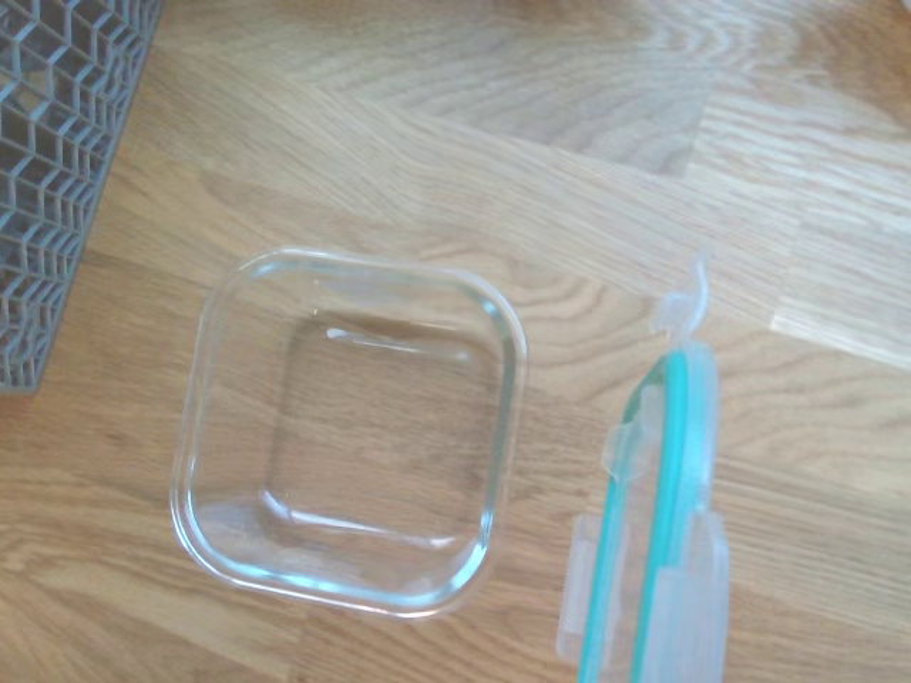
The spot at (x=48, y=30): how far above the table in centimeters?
6.7

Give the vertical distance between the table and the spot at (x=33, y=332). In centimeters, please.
1.6

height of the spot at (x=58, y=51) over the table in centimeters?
5.4

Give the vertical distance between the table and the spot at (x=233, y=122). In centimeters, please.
0.0

